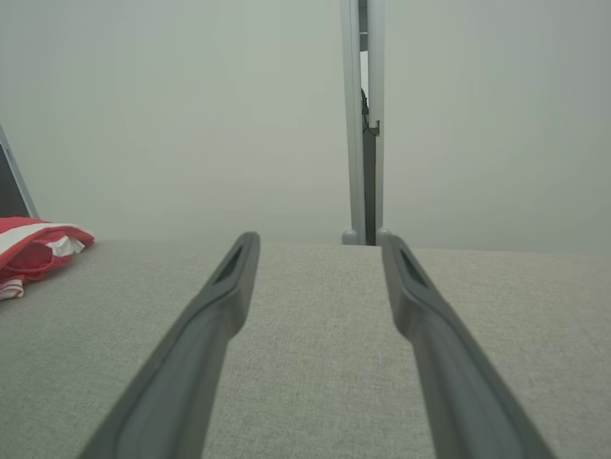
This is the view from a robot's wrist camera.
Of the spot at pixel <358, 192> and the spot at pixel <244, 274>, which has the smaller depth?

spot at pixel <244, 274>

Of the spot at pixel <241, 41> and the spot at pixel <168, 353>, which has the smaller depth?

spot at pixel <168, 353>

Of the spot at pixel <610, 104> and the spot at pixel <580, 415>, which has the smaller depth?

spot at pixel <580, 415>

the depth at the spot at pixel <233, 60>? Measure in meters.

0.69

